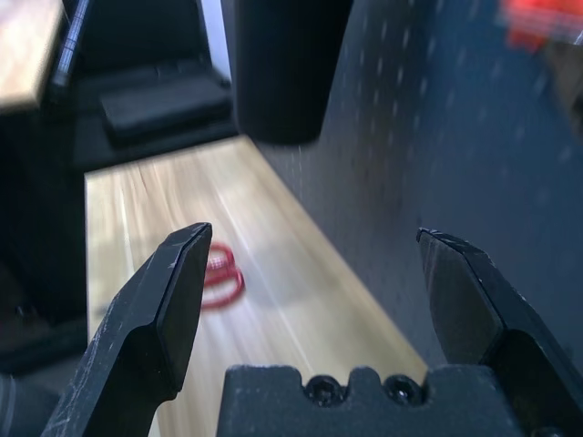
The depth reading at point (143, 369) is 82 mm.
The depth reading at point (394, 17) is 241 mm.
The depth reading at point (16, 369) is 899 mm.
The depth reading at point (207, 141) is 932 mm.
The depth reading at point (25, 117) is 588 mm.
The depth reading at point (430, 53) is 221 mm.
